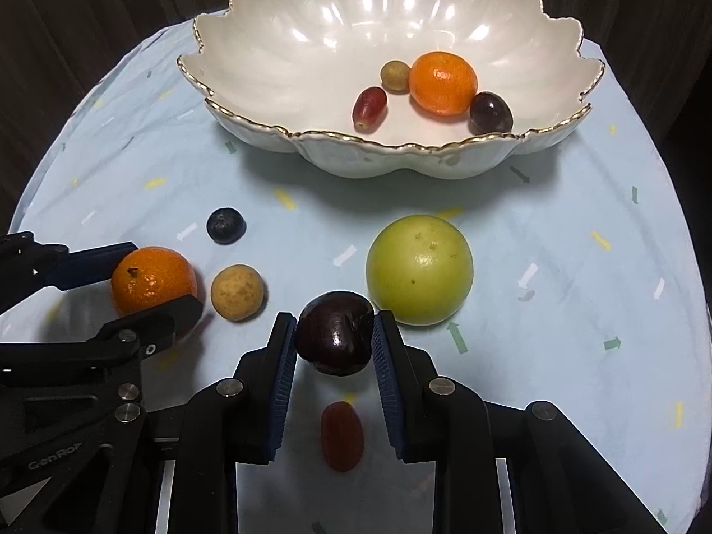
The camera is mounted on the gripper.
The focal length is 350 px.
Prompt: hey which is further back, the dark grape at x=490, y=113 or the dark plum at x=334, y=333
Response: The dark grape.

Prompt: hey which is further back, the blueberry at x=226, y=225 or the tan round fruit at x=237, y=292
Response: The blueberry.

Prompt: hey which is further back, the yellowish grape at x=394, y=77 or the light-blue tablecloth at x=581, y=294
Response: The yellowish grape.

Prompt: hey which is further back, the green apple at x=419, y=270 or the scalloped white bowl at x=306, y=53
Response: The scalloped white bowl.

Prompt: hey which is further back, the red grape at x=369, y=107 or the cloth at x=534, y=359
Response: The red grape.

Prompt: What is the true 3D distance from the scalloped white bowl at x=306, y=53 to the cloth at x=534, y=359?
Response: 27.9 cm.

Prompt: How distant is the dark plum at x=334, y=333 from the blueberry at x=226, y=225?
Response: 10.6 cm.

